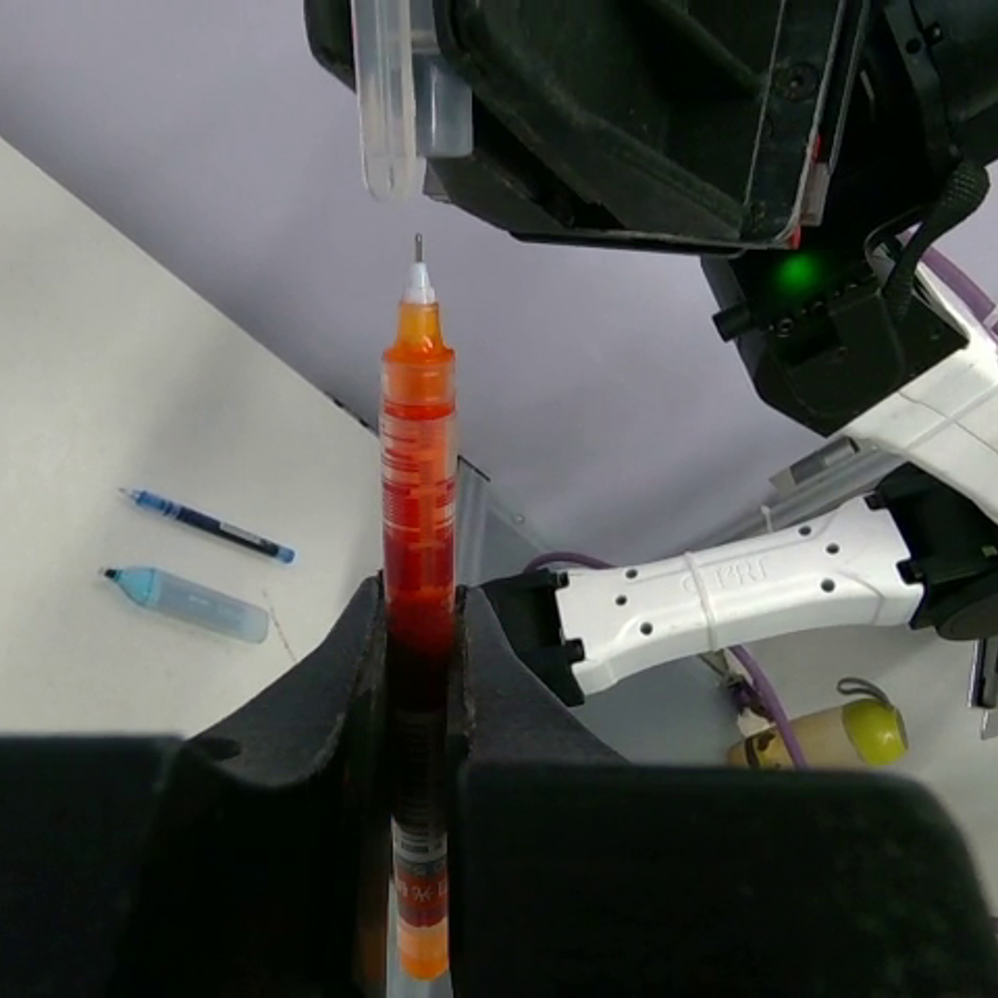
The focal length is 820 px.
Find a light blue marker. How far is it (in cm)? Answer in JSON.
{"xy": [161, 591], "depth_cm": 46.4}
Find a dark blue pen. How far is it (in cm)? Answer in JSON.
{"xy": [146, 500], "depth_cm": 49.7}
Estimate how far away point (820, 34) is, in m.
0.13
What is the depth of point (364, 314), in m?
0.69
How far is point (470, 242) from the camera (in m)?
0.64
